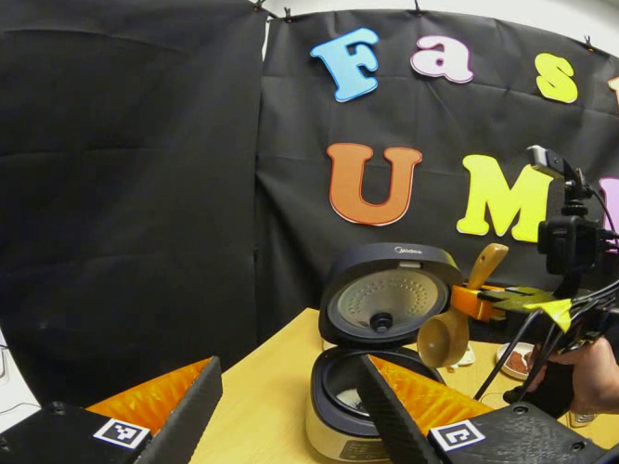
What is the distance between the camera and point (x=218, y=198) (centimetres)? 91.6 cm.
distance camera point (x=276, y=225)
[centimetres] 106.1 cm.
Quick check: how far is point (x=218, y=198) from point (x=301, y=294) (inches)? 19.2 in.
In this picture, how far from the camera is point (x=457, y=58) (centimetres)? 76.1 cm.
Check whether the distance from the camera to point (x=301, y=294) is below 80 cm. Nope.
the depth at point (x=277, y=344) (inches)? 27.8 in.
